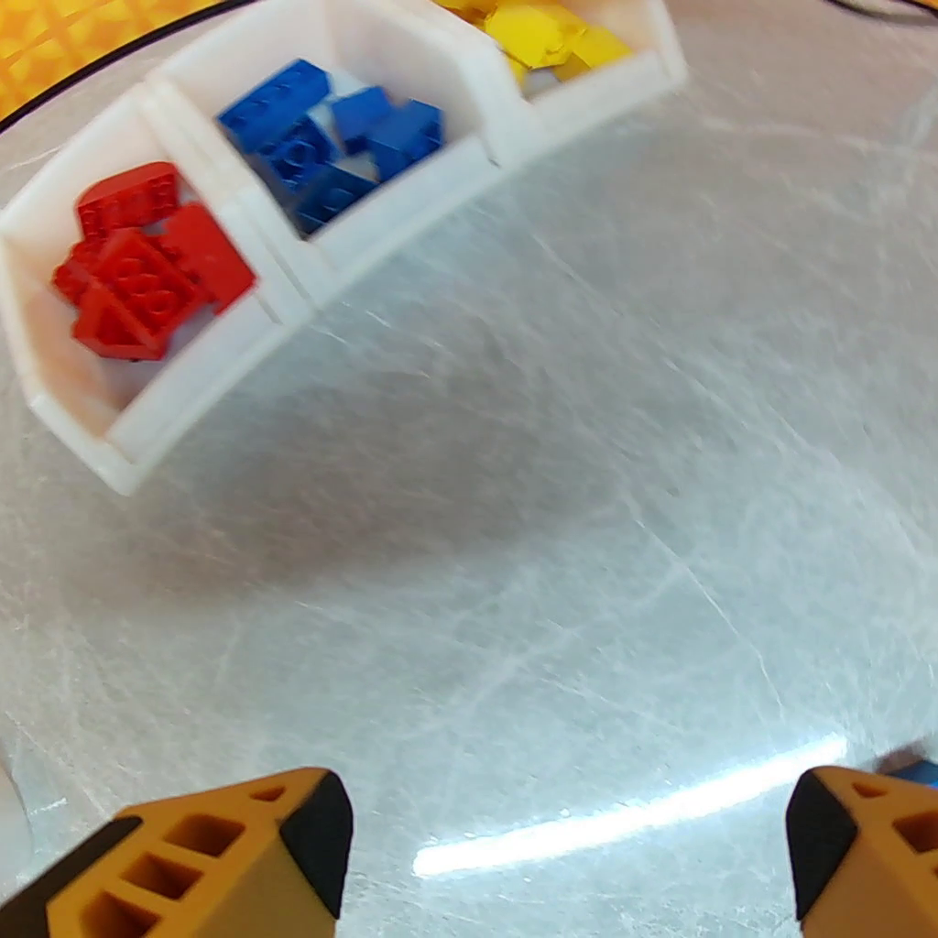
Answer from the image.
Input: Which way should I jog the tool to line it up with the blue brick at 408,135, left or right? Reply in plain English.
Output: The blue brick at 408,135 lies to the gripper's left.
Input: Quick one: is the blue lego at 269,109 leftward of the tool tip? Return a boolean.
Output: true
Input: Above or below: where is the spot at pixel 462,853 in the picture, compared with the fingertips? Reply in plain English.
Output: In the picture, the spot at pixel 462,853 is below the fingertips.
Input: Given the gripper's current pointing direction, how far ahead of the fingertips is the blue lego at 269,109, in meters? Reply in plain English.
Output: To be level with the blue lego at 269,109, the gripper must still advance 0.275 m.
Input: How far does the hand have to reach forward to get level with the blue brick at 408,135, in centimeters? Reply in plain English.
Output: The axial distance from the jaws to the blue brick at 408,135 is 22.4 cm.
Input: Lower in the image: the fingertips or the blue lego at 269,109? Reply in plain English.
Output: In the image, the fingertips appear lower than the blue lego at 269,109.
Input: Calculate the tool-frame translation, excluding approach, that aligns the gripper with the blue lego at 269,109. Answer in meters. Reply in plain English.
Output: Aligning the claw with the blue lego at 269,109 in gripper coordinates takes 0.142 m left and 0.153 m up.
